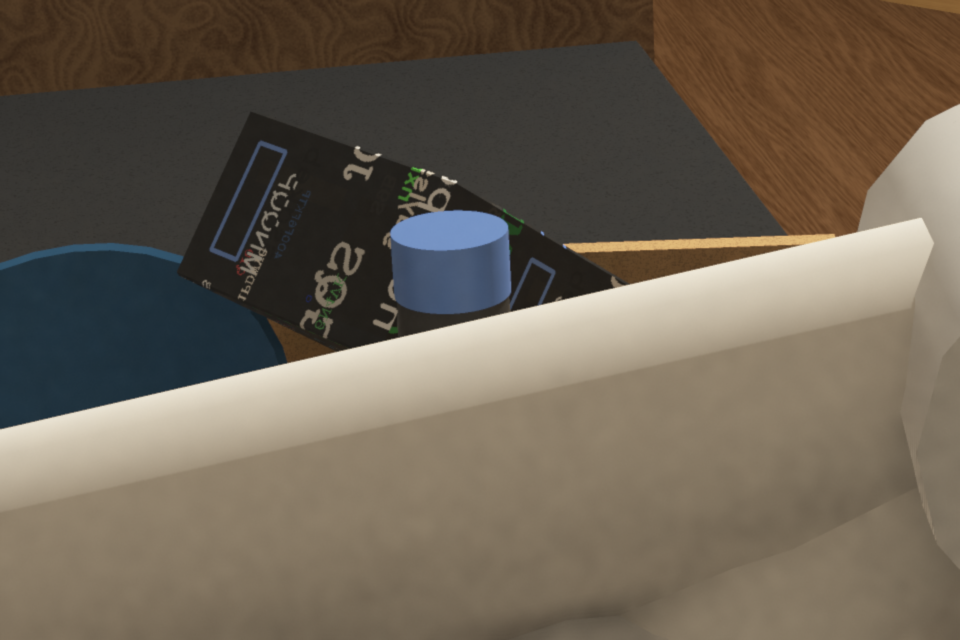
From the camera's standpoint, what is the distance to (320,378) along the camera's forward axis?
0.534 metres

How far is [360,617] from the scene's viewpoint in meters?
0.524

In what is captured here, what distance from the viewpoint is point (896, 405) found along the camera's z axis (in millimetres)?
498

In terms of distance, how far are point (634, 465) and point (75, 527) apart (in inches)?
4.55

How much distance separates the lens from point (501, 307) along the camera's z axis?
2.161 ft

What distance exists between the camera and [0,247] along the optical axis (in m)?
1.362

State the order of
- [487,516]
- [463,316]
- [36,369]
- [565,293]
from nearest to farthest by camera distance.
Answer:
[487,516] → [463,316] → [565,293] → [36,369]

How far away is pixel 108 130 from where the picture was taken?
154.9cm

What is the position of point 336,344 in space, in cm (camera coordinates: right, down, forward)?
(-4.4, 0.7, 78.7)

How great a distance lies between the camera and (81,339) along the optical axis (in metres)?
0.885

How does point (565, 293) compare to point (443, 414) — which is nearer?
point (443, 414)

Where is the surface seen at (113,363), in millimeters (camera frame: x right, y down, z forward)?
(-125, 15, 885)

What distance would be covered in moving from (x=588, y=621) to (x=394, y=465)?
0.053 meters

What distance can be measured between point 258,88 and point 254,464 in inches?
43.74

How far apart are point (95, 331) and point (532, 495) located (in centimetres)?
40.0

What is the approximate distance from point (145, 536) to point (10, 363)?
372 millimetres

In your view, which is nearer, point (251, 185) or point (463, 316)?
point (463, 316)

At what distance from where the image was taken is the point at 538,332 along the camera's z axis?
524 millimetres

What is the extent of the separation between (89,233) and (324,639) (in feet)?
2.864

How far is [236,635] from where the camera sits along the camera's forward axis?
0.527m

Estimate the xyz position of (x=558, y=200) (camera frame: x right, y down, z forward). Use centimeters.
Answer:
(4.2, -6.4, 138.8)

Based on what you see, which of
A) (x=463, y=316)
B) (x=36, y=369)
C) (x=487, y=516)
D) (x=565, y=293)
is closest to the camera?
(x=487, y=516)

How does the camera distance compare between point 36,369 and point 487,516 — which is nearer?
point 487,516
